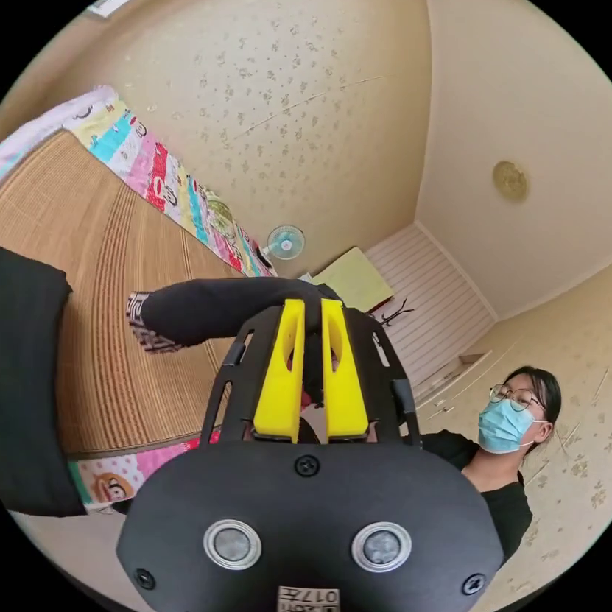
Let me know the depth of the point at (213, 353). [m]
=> It's roughly 0.632 meters from the lens.
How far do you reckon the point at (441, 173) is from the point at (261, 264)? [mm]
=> About 2446 millimeters.
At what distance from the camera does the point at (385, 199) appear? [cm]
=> About 237.5 centimeters from the camera.
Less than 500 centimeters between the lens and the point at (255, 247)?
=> yes
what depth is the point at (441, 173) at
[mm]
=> About 1907 millimeters from the camera.
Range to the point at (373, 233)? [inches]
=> Depth: 114.1 inches.
